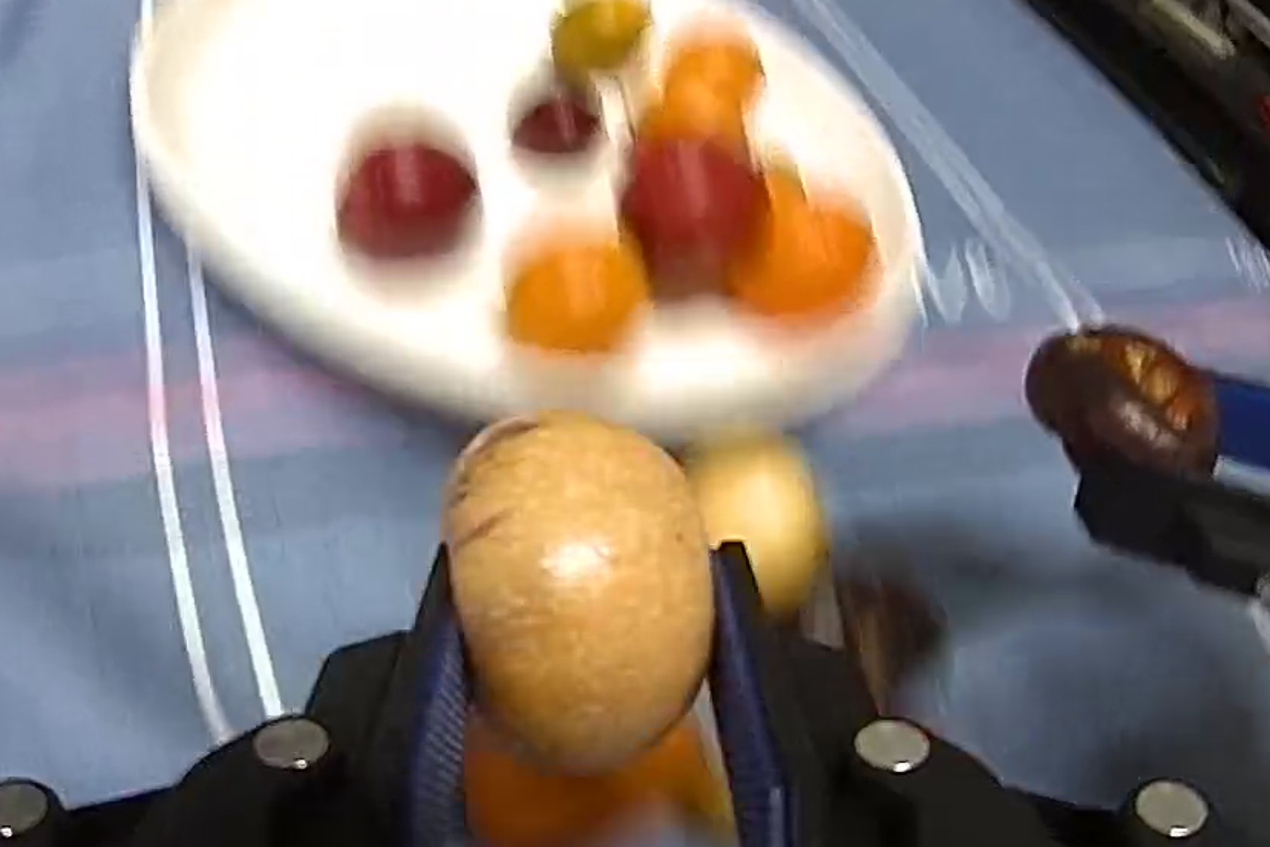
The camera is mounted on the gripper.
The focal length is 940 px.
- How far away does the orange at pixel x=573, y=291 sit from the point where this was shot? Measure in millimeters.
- Around 224 millimeters
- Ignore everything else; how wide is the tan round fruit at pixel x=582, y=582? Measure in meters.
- Around 0.031 meters
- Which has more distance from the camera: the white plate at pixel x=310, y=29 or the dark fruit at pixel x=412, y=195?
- The white plate
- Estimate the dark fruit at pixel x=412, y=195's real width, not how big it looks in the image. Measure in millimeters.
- Around 35 millimeters
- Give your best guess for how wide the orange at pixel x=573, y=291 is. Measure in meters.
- Around 0.035 meters
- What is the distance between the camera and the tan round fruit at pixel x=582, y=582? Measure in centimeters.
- Around 10.4 centimeters
